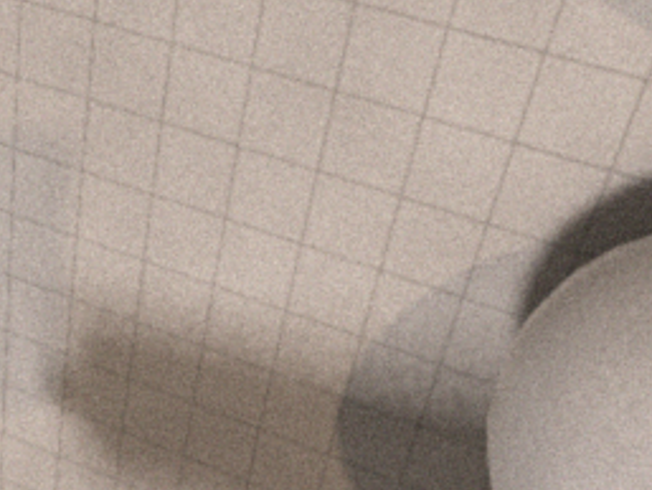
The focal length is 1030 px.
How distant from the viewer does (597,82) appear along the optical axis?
0.111 m

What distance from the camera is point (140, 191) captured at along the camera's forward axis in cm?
13.3

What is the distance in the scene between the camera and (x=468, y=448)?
0.136 metres

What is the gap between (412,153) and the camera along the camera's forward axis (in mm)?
120

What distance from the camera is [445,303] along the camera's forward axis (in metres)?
0.128

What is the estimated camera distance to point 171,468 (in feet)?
0.506
